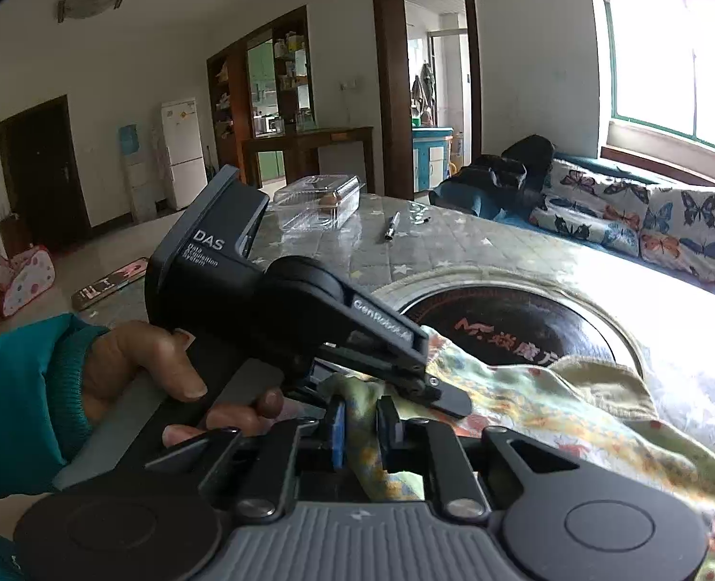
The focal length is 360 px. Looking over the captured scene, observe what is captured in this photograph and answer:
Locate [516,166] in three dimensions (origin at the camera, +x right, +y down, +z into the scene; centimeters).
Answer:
(72.3, -57.8, 144.2)

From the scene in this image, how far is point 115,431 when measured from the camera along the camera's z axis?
12.7 cm

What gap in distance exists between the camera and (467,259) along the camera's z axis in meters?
0.482

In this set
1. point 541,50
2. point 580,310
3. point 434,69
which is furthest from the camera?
point 434,69

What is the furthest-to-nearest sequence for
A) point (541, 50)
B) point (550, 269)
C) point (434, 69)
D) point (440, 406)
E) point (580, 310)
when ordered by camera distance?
point (434, 69), point (541, 50), point (550, 269), point (580, 310), point (440, 406)

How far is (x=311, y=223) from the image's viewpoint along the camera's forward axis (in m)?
0.621

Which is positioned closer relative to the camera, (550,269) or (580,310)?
(580,310)

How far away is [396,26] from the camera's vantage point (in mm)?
2227

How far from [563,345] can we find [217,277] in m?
0.311

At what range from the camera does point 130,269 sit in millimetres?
552

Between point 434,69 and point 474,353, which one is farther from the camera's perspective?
point 434,69

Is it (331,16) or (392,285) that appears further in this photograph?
(331,16)

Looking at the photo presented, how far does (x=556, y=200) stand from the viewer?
5.148ft

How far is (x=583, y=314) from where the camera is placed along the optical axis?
1.133 feet

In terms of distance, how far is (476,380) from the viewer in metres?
0.242

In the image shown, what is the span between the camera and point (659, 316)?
32.5cm

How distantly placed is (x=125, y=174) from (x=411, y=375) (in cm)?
502.8

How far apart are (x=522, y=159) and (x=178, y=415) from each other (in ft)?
6.536

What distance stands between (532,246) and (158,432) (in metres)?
0.552

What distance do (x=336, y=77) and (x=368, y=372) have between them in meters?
3.161

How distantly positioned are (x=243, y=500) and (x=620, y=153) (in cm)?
245.6

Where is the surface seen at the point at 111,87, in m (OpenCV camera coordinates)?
(-3.157, -2.723, 3.203)

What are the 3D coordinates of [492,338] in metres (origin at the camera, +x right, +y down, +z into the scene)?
(0.132, 0.045, 0.325)
